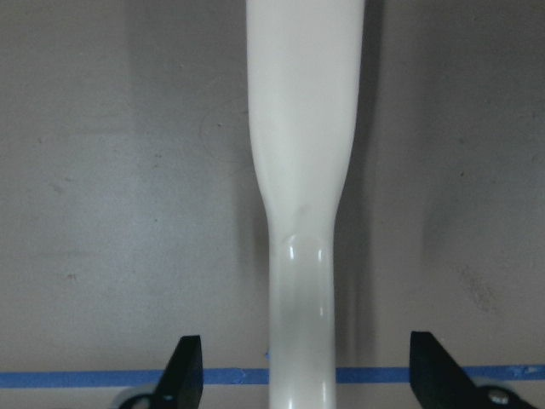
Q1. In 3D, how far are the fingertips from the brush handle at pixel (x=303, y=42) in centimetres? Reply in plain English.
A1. My estimate: 11cm.

